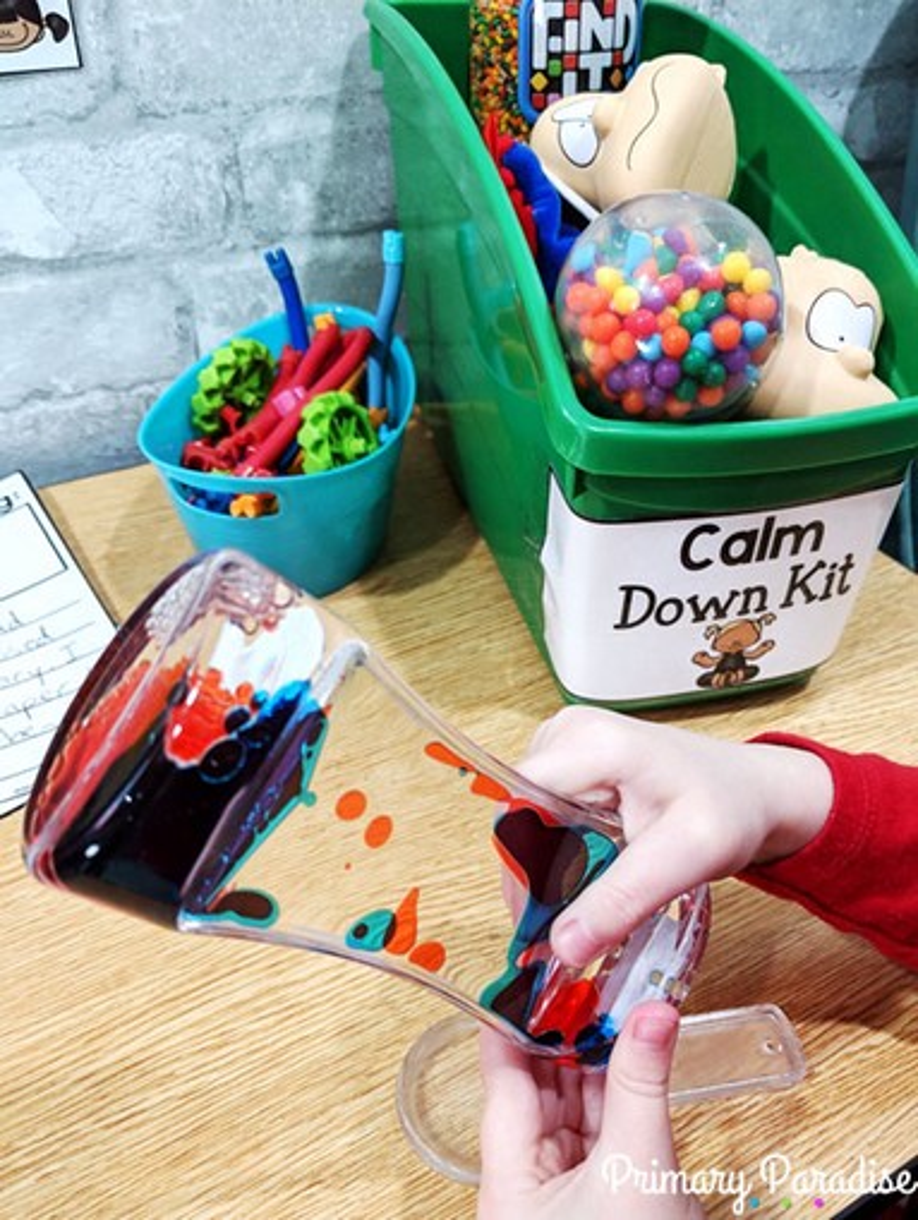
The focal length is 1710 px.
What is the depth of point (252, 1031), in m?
0.501
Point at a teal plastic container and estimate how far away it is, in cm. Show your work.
Position in the image: (307, 504)
Edge pixels: (140, 447), (391, 499)
Apparent size = √((391 - 140)² + (499 - 447)²) = 256 px
Physical size ≈ 9.2 cm
Distance = focal length · physical size / apparent size = 1710 · 9.2 / 256 = 61.5 cm
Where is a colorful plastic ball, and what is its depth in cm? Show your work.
Position in the image: (669, 310)
Edge pixels: (629, 418), (710, 200)
Apparent size = √((710 - 629)² + (418 - 200)²) = 233 px
Physical size ≈ 7.0 cm
Distance = focal length · physical size / apparent size = 1710 · 7.0 / 233 = 51.4 cm
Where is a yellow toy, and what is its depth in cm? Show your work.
Position in the image: (641, 137)
Edge pixels: (540, 161), (732, 113)
Apparent size = √((732 - 540)² + (161 - 113)²) = 198 px
Physical size ≈ 6.6 cm
Distance = focal length · physical size / apparent size = 1710 · 6.6 / 198 = 57.0 cm
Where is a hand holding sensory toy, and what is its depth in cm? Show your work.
Position in the image: (329, 816)
Edge pixels: (85, 686), (684, 993)
Apparent size = √((684 - 85)² + (993 - 686)²) = 673 px
Physical size ≈ 16.5 cm
Distance = focal length · physical size / apparent size = 1710 · 16.5 / 673 = 41.9 cm
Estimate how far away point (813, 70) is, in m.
0.741
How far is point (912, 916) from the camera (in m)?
0.507
